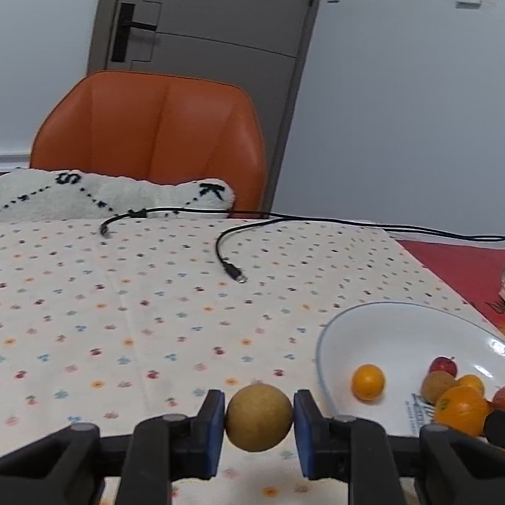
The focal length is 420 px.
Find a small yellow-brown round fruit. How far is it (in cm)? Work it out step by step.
Location: (258, 416)
Opposite edges: (254, 451), (263, 384)
Span in pixels = √((263 - 254)² + (451 - 384)²) = 68 px
Real span ≈ 2.4 cm
Distance = focal length · real span / span in pixels = 420 · 2.4 / 68 = 14.8 cm
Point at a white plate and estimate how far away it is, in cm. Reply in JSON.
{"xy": [395, 337], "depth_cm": 32.8}
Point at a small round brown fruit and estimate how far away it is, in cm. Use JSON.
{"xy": [436, 382], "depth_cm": 27.8}
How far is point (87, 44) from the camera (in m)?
1.243
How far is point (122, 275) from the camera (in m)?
0.365
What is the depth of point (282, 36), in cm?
150.1
